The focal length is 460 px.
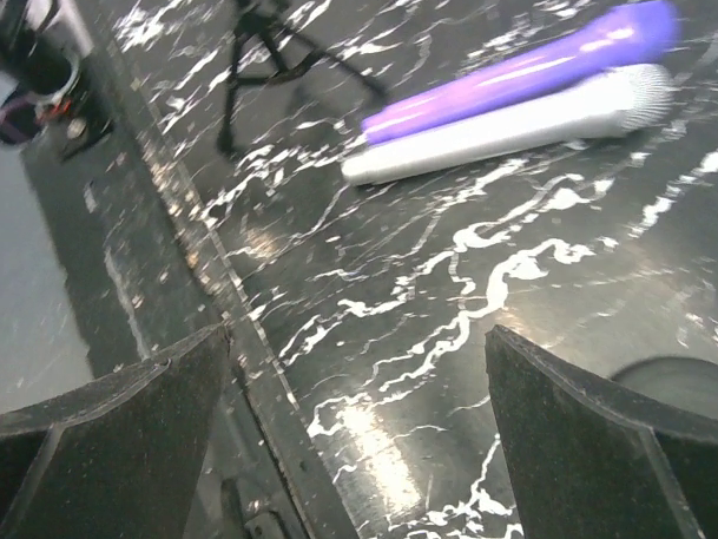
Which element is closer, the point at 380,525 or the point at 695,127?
the point at 380,525

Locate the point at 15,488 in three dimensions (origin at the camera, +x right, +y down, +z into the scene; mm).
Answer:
(-44, 28, 58)

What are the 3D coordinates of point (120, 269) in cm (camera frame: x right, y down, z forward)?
(-22.4, 0.0, 43.2)

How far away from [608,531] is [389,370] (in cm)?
26.8

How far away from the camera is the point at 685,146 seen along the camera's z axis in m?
0.33

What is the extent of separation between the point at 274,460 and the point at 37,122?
467mm

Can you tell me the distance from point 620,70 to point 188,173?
37.2 cm

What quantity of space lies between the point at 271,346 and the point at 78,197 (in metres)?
0.28

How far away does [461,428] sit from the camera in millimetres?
317

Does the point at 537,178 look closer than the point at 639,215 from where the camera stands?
No

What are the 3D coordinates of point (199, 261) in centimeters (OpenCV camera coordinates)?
(-14.4, -0.7, 41.6)

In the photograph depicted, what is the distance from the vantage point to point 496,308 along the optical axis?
1.098 feet

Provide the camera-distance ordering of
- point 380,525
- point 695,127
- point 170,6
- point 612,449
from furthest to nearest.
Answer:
point 170,6, point 695,127, point 380,525, point 612,449

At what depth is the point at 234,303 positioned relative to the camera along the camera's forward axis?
1.294 ft

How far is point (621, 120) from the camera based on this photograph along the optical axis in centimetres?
31.8

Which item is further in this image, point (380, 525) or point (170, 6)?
point (170, 6)

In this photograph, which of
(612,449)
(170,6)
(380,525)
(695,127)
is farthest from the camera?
(170,6)

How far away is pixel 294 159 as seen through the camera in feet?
1.37

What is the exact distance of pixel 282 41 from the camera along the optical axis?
464mm

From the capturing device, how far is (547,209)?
0.35 metres

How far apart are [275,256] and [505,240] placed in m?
0.19

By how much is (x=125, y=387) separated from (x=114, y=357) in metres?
0.36

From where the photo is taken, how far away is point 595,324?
315 mm
